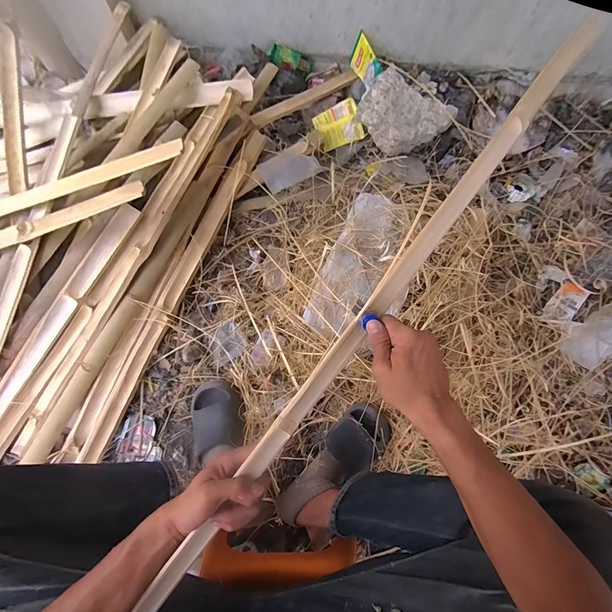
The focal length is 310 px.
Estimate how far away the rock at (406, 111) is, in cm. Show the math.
Edges: (374, 80), (447, 129)
Real size ≈ 22.8 cm
Size in the image = √((447 - 374)² + (129 - 80)²) = 88 px
Depth = focal length · real size / size in the image = 310 · 22.8 / 88 = 80.3 cm
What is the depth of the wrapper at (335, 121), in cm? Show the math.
Edges: (312, 125), (356, 108)
Real size ≈ 13.0 cm
Size in the image = √((356 - 312)² + (125 - 108)²) = 47 px
Depth = focal length · real size / size in the image = 310 · 13.0 / 47 = 85.7 cm
